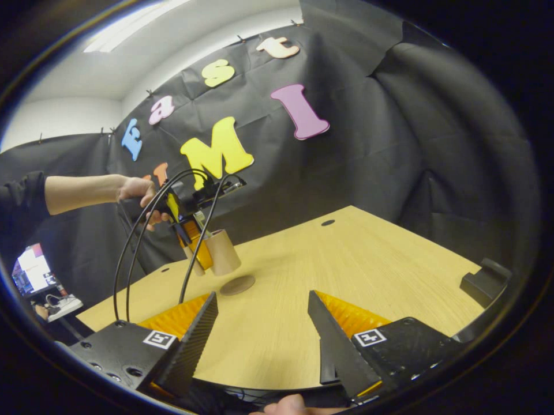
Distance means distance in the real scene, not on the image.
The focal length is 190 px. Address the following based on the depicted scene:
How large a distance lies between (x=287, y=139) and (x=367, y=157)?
0.33 metres

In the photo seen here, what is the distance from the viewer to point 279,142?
71.0 cm

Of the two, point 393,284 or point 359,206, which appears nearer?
point 393,284

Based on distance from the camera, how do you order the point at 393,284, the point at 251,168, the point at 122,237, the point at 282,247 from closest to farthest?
the point at 393,284 → the point at 282,247 → the point at 251,168 → the point at 122,237

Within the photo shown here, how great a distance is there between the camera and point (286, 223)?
2.593ft

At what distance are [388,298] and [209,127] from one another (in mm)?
979

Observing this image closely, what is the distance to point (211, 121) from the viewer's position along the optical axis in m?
0.80

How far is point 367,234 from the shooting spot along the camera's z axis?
41.0cm

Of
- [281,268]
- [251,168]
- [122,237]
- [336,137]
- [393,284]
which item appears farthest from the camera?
[122,237]

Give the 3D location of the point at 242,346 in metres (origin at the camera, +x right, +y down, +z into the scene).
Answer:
(-0.042, 0.210, 0.176)

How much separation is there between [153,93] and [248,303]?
163.1 cm

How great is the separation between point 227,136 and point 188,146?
0.24m

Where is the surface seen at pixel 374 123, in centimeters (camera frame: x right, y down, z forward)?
(40.4, -39.2, 60.7)

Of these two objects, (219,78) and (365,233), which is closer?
(365,233)

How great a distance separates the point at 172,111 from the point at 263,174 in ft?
2.64

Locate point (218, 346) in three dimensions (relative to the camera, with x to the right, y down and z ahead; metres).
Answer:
(-0.079, 0.225, 0.181)

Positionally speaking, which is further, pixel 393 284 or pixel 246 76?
pixel 246 76

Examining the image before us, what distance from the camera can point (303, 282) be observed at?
31.3 centimetres

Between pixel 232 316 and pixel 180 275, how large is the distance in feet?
1.60

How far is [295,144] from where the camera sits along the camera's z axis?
0.70m

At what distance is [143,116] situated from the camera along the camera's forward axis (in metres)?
0.94

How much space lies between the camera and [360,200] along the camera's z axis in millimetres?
705

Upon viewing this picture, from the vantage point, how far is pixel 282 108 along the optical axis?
685 mm
